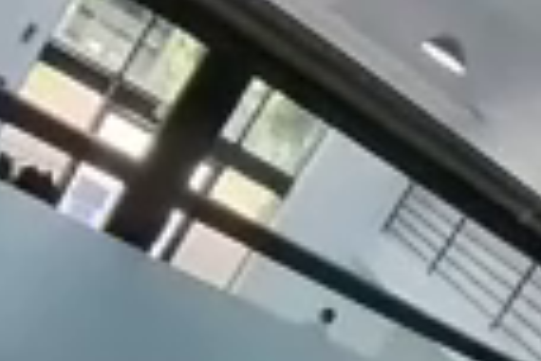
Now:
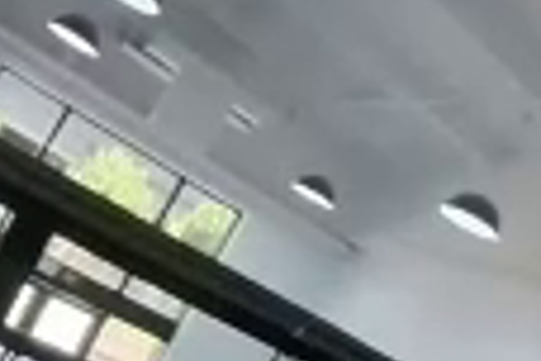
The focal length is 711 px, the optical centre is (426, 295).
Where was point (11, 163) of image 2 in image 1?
out of view
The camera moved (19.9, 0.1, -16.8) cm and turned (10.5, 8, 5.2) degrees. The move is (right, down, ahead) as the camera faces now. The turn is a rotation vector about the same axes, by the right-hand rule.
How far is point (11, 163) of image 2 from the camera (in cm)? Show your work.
Same point in image 1: out of view, so can't triangulate
Estimated depth ~ 85.9 cm
